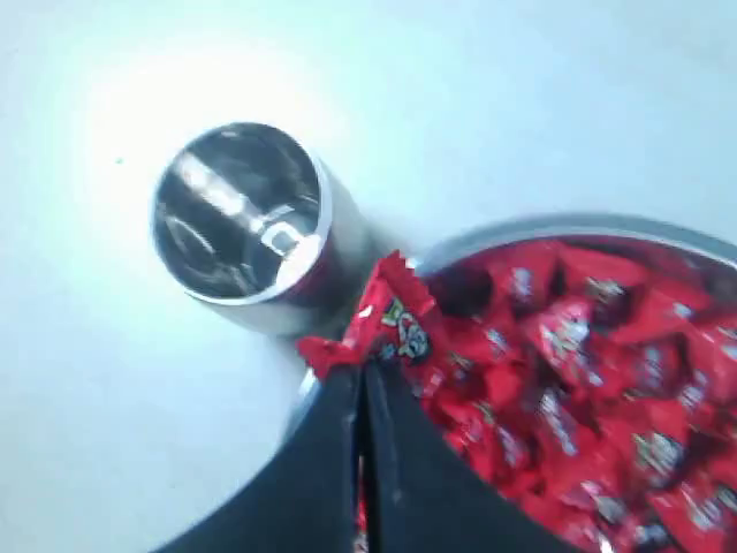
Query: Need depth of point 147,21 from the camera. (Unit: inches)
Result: 12.6
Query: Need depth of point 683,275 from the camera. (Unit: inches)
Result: 8.2
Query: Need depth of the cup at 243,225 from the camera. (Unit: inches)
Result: 9.9
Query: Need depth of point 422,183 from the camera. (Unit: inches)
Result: 10.5
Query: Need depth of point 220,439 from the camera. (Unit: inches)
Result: 10.0
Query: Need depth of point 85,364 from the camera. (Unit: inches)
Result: 10.9
